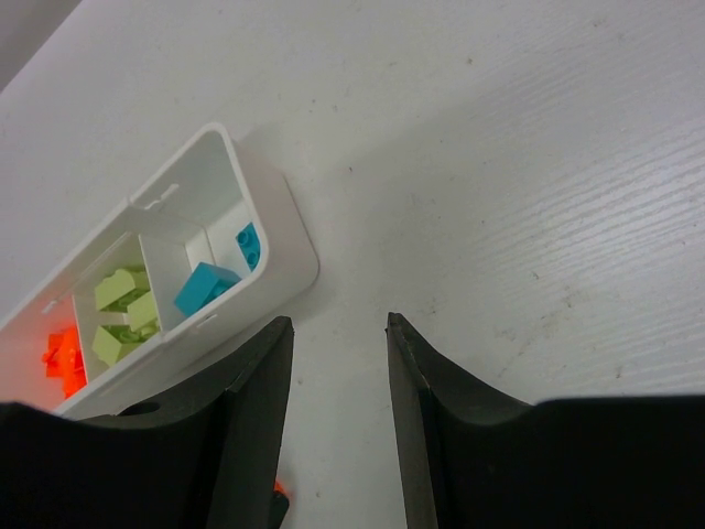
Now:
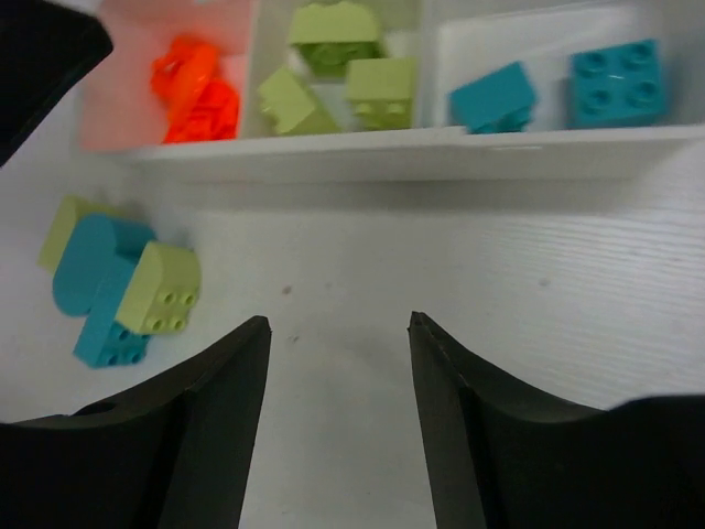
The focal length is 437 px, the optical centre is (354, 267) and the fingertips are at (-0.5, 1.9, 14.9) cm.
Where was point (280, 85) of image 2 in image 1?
[100, 339]
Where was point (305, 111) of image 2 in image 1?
[118, 348]
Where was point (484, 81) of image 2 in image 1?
[189, 282]
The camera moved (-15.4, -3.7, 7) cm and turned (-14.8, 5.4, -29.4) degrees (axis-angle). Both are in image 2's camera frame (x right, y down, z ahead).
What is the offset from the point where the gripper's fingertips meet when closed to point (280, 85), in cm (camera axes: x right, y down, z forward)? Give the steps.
Same point in image 1: (100, 339)
Lens distortion: small
With the camera's turn undone = (100, 339) rotated by (14.8, -5.4, 29.4) degrees = (61, 73)
Disparity in x = 61 - 280 = -219 px
Pixels from centre = 61 - 354 = -293 px
Depth = (focal length * move right - pixels from centre * move ahead) / disparity = (437 * (-15.4) - (-293) * 7) / (-219) = (-6729.8 - (-2051)) / (-219) = -4678.8 / (-219) = 21.4 cm
Right of the camera = (x - centre x) * depth / focal length = (280 - 354) * 21.4 / 437 = -3.6 cm
Down from the camera = (y - centre y) * depth / focal length = (85 - 267) * 21.4 / 437 = -8.9 cm
From the fingertips = (right, down, depth) - fingertips = (-3.6, -8.9, 21.4) - (-0.5, 1.9, 14.9) = (-3.1, -10.8, 6.5) cm
If I closed now, would that point be between the fingertips? no
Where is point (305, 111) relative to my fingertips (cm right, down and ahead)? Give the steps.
Same point in image 1: (118, 348)
Lens distortion: small
With the camera's turn undone = (118, 348) rotated by (14.8, -5.4, 29.4) degrees = (76, 93)
Disparity in x = 76 - 305 = -229 px
Pixels from centre = 76 - 354 = -278 px
Depth = (focal length * move right - pixels from centre * move ahead) / disparity = (437 * (-15.4) - (-278) * 7) / (-229) = (-6729.8 - (-1946)) / (-229) = -4783.8 / (-229) = 20.9 cm
Right of the camera = (x - centre x) * depth / focal length = (305 - 354) * 20.9 / 437 = -2.3 cm
Down from the camera = (y - centre y) * depth / focal length = (111 - 267) * 20.9 / 437 = -7.5 cm
From the fingertips = (right, down, depth) - fingertips = (-2.3, -7.5, 20.9) - (-0.5, 1.9, 14.9) = (-1.8, -9.4, 6.0) cm
If I closed now, would that point be between the fingertips? no
